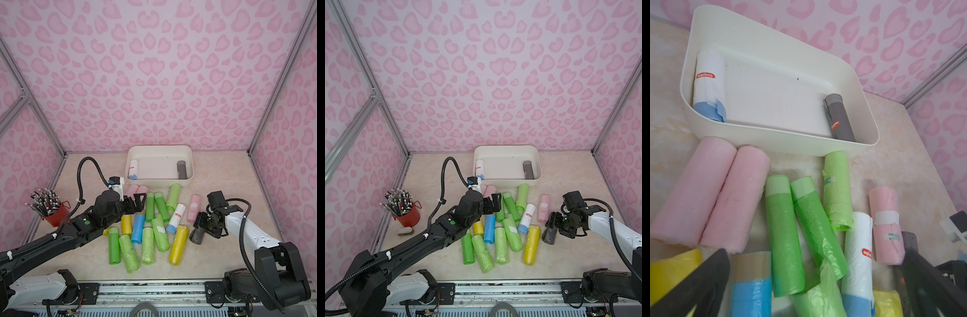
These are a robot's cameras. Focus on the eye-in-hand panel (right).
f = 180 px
how far the cream-white storage box near (787,142) from gripper fingers
Answer in a sentence.
Answer: Measured at the fingertips, my distance to the cream-white storage box near (787,142) is 218mm.
